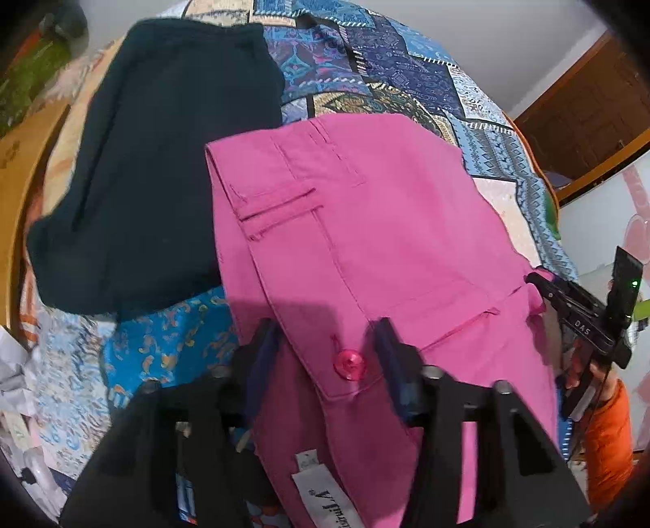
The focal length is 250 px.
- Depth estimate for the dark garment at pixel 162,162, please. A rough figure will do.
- 0.15 m.
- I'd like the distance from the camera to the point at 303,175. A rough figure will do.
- 0.15 m.
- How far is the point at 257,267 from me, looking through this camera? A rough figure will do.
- 0.12 m.
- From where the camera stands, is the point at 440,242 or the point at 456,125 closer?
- The point at 440,242.
